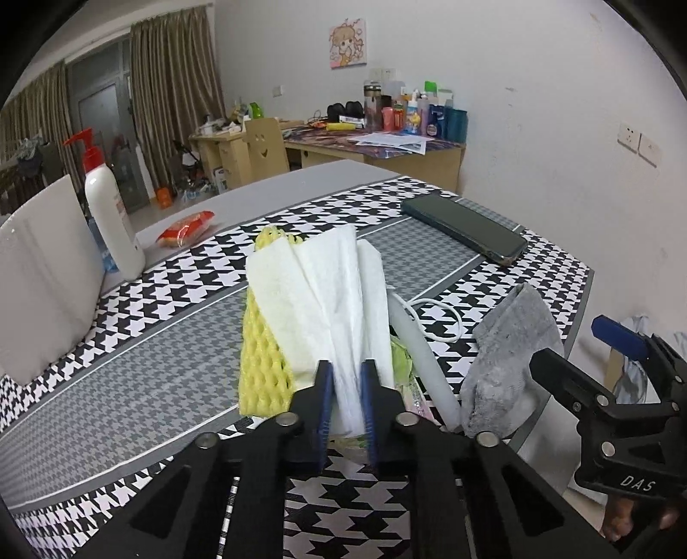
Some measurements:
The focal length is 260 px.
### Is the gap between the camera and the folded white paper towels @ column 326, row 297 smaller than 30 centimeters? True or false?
True

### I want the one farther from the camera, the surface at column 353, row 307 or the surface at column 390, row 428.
The surface at column 353, row 307

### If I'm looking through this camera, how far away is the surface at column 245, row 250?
~27.5 centimeters

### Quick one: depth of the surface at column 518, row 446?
~11.7 centimeters

